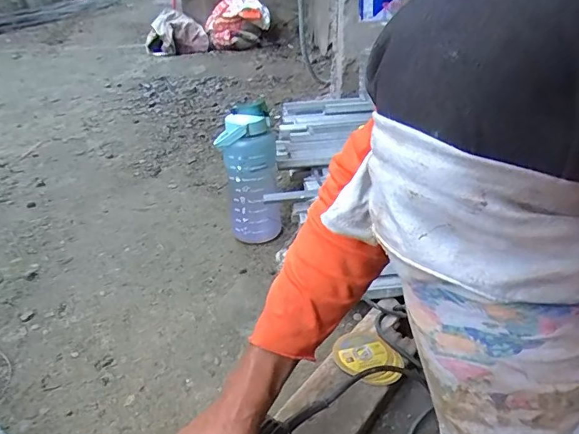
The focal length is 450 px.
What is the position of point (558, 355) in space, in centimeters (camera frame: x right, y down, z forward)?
(14.5, 7.5, 25.1)

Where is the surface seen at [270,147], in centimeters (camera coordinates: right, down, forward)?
(-3.9, -13.9, 91.3)

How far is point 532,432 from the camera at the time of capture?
30.2 cm

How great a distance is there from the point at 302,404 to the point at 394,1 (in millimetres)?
953

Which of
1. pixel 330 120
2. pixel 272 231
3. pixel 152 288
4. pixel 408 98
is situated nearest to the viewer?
pixel 408 98

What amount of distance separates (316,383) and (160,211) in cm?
71.5

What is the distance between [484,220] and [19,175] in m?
1.553

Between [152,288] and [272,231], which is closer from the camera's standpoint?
[152,288]

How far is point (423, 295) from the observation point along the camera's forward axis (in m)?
0.259

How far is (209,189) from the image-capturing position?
126.7 centimetres

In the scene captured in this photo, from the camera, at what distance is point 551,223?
0.626 ft

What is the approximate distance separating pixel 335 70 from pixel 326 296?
1.205 metres

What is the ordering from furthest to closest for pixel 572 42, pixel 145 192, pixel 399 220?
pixel 145 192, pixel 399 220, pixel 572 42

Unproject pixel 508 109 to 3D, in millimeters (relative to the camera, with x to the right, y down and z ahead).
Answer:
(80, -40, 172)

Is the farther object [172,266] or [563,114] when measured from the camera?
[172,266]

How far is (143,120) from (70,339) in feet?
4.001

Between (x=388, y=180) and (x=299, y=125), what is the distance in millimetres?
948

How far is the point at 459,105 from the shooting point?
18.0 cm

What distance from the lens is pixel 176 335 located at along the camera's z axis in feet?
2.429

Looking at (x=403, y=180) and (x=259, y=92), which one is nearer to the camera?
(x=403, y=180)

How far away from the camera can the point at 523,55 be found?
0.166 metres

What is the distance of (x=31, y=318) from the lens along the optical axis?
824mm

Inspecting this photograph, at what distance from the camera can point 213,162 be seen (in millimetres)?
1418
